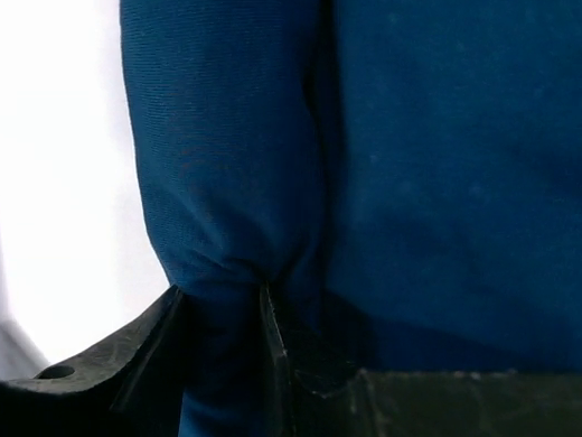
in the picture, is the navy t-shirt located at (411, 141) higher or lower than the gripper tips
Higher.

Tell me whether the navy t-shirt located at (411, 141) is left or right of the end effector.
Right.

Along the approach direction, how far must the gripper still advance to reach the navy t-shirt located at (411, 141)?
0.2 in.

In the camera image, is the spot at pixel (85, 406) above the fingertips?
No.

